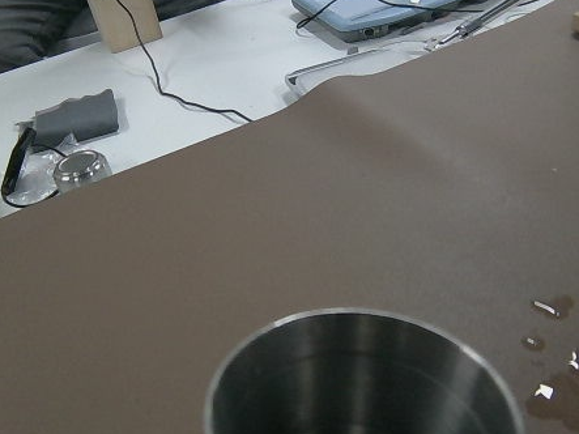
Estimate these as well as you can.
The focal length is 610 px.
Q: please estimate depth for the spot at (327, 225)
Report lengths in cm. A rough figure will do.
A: 39 cm.
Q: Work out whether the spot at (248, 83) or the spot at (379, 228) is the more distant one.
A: The spot at (248, 83).
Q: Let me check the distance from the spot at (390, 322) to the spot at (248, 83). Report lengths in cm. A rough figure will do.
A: 70 cm.
